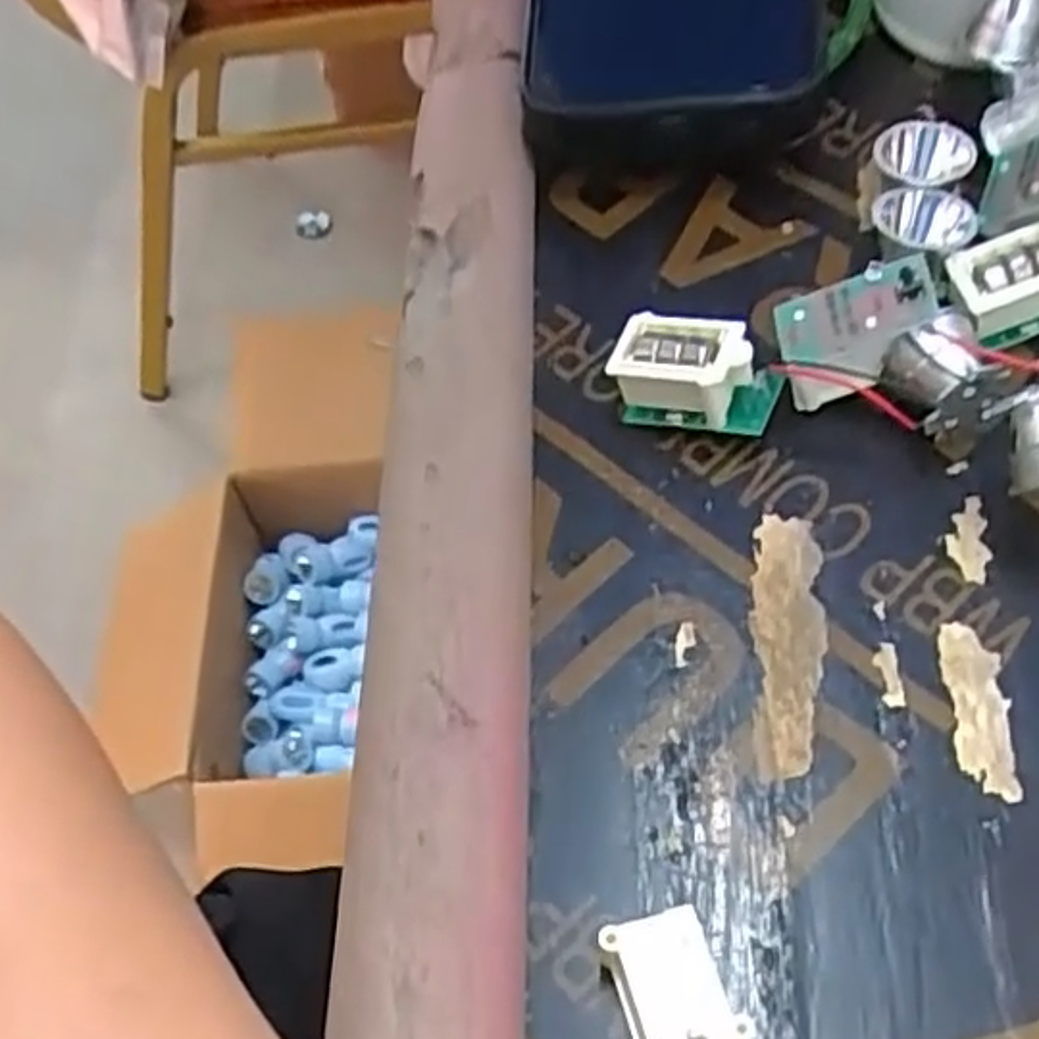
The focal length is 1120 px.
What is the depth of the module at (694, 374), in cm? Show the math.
Endpoints: (605, 365), (782, 384)
Real size ~ 3.9 cm
Size in the image = sqrt((782 - 605)**2 + (384 - 365)**2) = 178 px
Depth = focal length * real size / size in the image = 1120 * 3.9 / 178 = 24.5 cm
